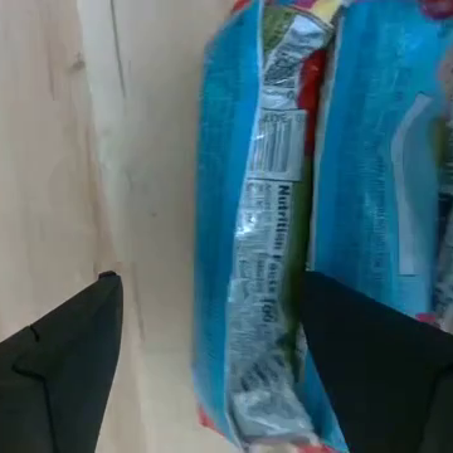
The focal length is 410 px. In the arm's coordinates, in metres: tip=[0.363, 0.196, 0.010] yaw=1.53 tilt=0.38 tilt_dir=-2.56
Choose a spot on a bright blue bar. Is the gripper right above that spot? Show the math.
Bright blue bar: at (253, 239)
Going straight down, the gripper lands at: (221, 293)
Gap right in the image ≈ 0.008 m
Gap up in the image ≈ 0.014 m
Image right, in the arm's axes = (cos(yaw), sin(yaw)) = (cos(1.53), sin(1.53)) = (0.041, 0.999)
Image up, in the arm's axes = (-sin(yaw), cos(yaw)) = (-0.999, 0.041)
Move = gap right * image right + gap up * image up = 0.008 * (0.041, 0.999) + 0.014 * (-0.999, 0.041) = (-0.014, 0.009) m
Goal = tip + move = (0.363, 0.196) + (-0.014, 0.009) = (0.349, 0.205) m
Distance to move = sqrt((-0.014)^2 + 0.009^2) = 0.017 m
Lined up (within 0.02 m)? 0.017 < 0.02, so yes
